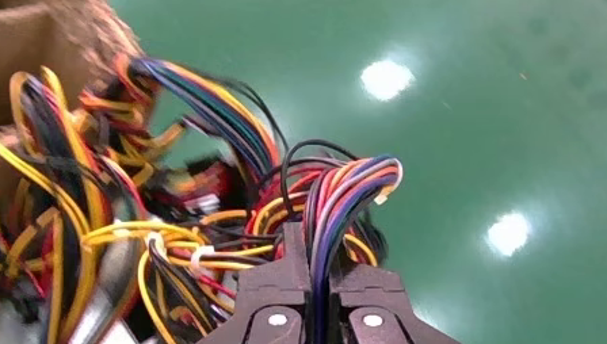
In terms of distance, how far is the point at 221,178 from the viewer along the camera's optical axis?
31.9 centimetres

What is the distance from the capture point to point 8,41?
0.35 metres

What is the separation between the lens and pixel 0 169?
27.3 cm

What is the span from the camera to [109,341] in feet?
0.86

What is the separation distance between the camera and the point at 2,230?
0.907 feet

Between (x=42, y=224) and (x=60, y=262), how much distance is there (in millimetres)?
27

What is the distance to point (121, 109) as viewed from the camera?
291 mm

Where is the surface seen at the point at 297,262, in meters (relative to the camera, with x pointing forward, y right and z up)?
(0.139, -0.002, -0.022)

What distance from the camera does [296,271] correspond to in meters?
0.13

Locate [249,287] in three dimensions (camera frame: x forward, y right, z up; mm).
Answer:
(126, -12, -25)

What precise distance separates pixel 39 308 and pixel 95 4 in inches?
7.46

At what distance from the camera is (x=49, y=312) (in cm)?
23.5

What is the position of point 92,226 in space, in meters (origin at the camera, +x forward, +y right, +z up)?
(0.234, -0.085, -0.022)

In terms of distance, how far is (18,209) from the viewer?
274 millimetres
